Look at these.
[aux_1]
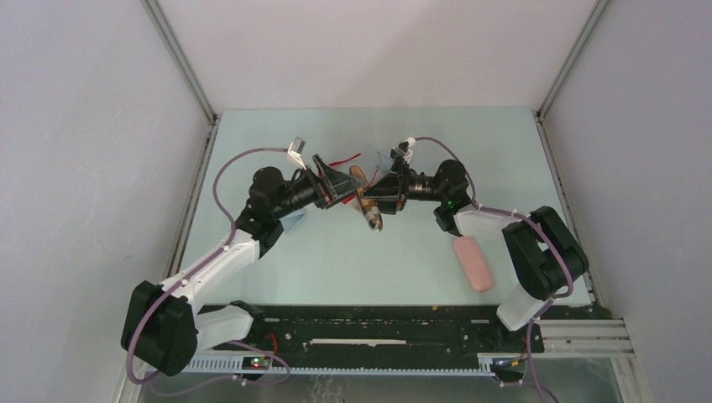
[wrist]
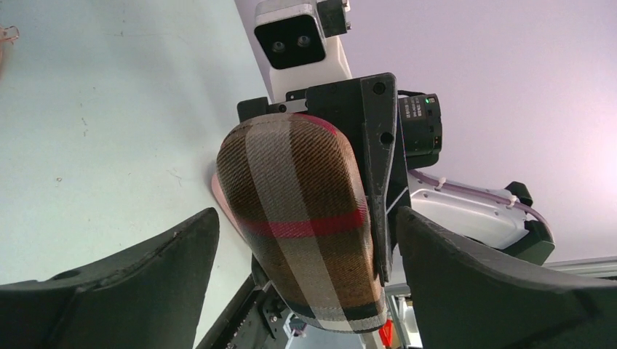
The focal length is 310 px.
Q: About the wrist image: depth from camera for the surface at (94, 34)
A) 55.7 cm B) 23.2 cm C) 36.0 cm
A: C)
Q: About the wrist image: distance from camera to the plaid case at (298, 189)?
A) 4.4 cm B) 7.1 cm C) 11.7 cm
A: C)
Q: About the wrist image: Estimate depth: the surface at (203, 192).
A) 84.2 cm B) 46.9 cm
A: B)
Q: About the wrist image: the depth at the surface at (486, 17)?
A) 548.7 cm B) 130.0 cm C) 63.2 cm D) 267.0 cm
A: C)
